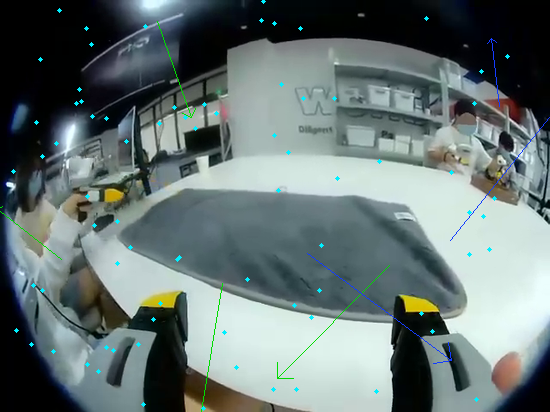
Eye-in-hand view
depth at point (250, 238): 306 mm
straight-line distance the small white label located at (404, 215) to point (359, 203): 112 mm
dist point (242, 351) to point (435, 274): 263 mm
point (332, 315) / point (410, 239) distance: 198 mm
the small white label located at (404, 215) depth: 342 mm
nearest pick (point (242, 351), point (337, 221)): point (242, 351)
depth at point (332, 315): 168 mm
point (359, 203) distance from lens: 402 mm
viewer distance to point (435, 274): 182 mm
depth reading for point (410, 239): 257 mm
